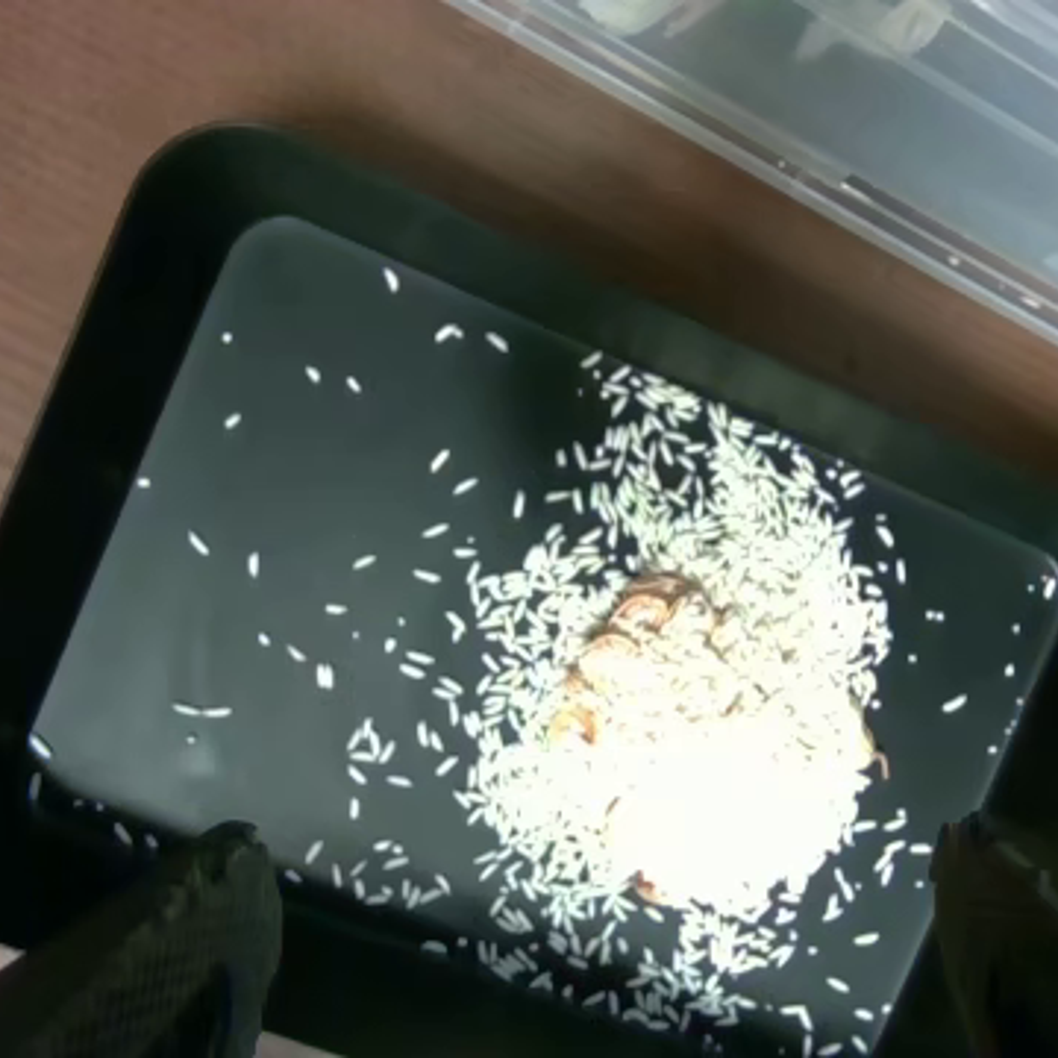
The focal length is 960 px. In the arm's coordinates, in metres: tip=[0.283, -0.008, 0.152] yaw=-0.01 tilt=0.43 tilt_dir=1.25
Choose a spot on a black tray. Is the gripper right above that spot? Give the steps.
Black tray: at (260, 236)
Going straight down, the gripper lands at: (508, 631)
Gap right in the image: about -0.062 m
Gap up in the image: about 0.100 m
Image right, in the arm's axes = (cos(yaw), sin(yaw)) = (cos(-0.01), sin(-0.01)) = (1.000, -0.010)
Image up, in the arm's axes = (-sin(yaw), cos(yaw)) = (0.010, 1.000)
Move = gap right * image right + gap up * image up = -0.062 * (1.000, -0.010) + 0.100 * (0.010, 1.000) = (-0.061, 0.101) m
New position = tip + move = (0.283, -0.008) + (-0.061, 0.101) = (0.222, 0.093) m
Distance to move = sqrt((-0.061)^2 + 0.101^2) = 0.118 m
Lined up (within 0.02 m)? 0.118 >= 0.02, so no
